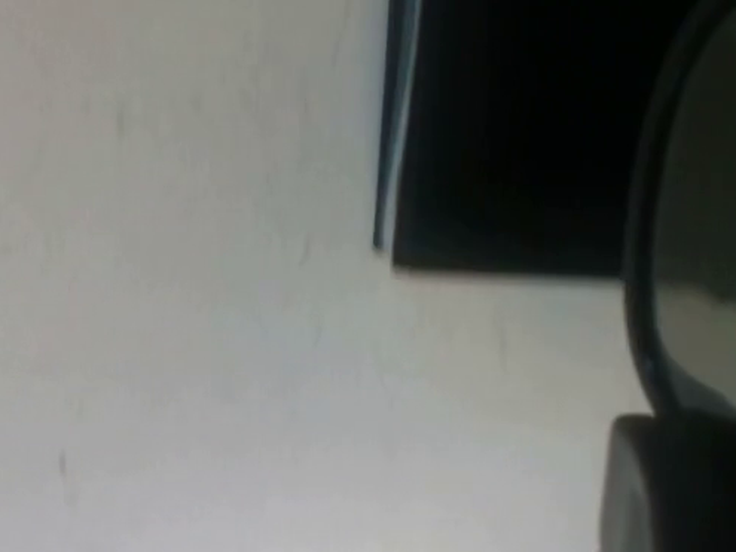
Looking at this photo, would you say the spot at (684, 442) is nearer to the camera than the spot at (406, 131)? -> yes
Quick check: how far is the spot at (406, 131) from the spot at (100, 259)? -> 3.1 inches
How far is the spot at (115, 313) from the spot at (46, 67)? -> 2.3 inches
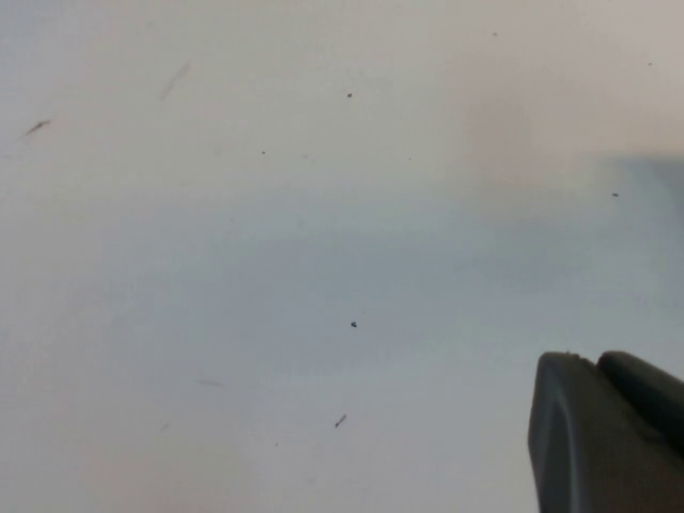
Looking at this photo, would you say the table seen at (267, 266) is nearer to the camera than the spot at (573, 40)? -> yes
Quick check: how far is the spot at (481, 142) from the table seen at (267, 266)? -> 6.4 inches
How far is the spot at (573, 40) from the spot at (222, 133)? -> 10.4 inches
